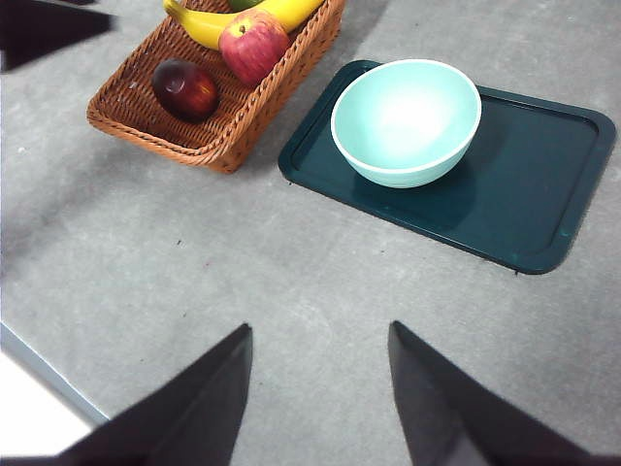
Question: How far in front of the tool tip does the dark tray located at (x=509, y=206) sit along the gripper's axis, ignoring sideways offset, in millimeters? Just the number.
Answer: 237

Question: What move in the plane perpendicular to the gripper's axis makes the tool tip face the teal bowl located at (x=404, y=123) head-on, in millimeters?
Answer: right: 80, then up: 18

Question: How far forward must the end effector still travel before its fingertips draw level with the red apple located at (x=253, y=43), in millimeters? Just the number.
Answer: 365

